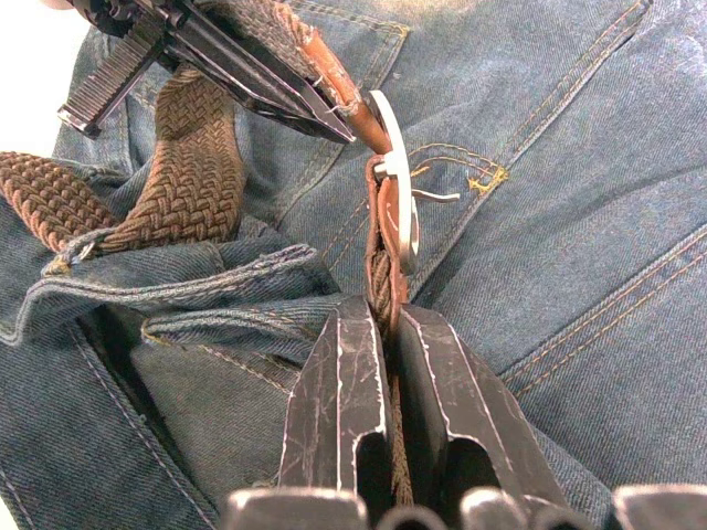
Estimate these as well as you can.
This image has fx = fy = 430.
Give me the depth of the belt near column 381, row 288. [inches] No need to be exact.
Depth: 4 in.
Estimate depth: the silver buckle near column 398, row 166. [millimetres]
I'd estimate 106 mm.
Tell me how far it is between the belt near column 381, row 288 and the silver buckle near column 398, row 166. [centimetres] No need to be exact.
About 3 cm apart.
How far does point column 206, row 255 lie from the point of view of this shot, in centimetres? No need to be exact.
Roughly 13 cm from the viewpoint.
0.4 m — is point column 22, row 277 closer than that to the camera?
yep
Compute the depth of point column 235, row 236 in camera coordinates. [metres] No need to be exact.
Depth: 0.16 m.
